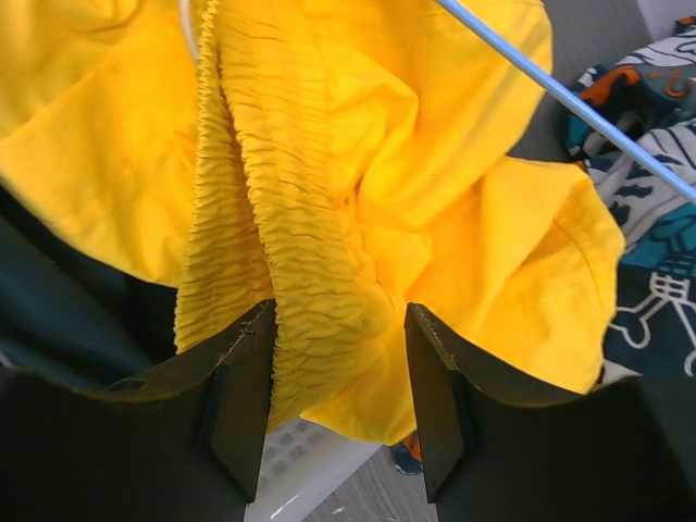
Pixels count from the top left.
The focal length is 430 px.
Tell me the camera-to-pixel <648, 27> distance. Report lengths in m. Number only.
0.540
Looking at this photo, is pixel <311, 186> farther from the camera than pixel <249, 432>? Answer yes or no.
Yes.
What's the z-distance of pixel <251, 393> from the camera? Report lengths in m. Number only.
0.104
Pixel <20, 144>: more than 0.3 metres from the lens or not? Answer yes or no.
No.
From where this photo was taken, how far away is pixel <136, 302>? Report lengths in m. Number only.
0.196
